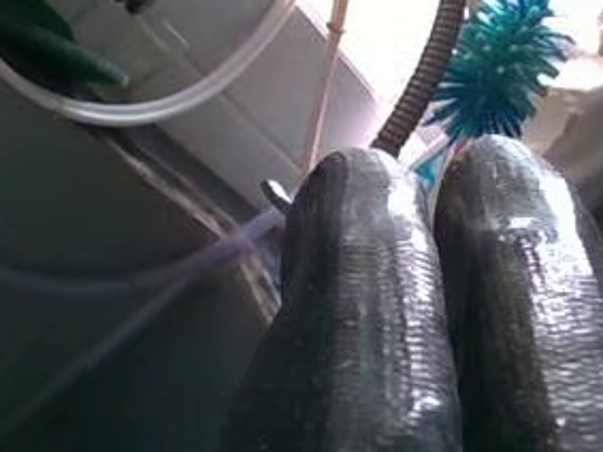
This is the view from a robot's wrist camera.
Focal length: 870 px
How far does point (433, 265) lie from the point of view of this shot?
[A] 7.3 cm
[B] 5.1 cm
A
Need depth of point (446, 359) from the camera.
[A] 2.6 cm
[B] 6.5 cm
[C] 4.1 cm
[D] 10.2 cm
B
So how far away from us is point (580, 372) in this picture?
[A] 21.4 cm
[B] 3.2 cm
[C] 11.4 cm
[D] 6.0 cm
D
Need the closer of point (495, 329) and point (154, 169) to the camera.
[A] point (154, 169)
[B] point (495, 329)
B
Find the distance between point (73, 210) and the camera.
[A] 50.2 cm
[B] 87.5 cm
A
